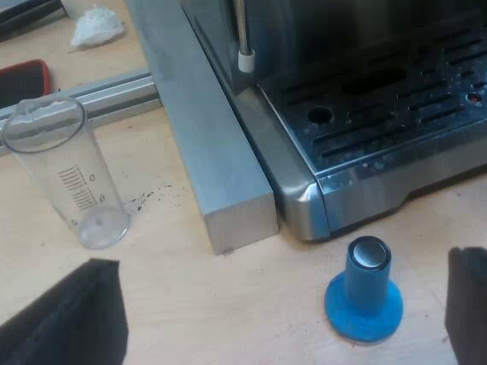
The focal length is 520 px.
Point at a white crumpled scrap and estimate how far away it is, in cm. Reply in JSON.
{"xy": [96, 25], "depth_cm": 55.8}
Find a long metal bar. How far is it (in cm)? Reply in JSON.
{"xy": [200, 134], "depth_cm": 39.6}
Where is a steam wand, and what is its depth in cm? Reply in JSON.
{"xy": [241, 14], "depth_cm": 37.1}
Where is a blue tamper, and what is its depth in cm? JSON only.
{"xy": [363, 290], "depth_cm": 30.6}
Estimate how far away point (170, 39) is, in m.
0.48
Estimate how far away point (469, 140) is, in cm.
37.1
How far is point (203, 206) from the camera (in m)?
0.35
